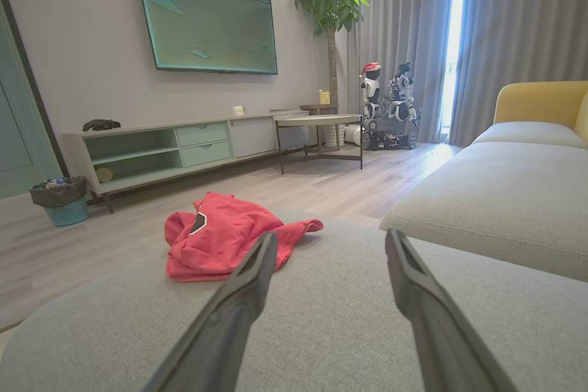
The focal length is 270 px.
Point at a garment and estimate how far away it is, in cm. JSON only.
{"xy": [223, 234], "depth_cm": 36.7}
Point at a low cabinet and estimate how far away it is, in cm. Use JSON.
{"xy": [169, 146], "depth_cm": 195.5}
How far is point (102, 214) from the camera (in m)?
1.685
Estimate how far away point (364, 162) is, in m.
2.657
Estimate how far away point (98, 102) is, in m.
1.738
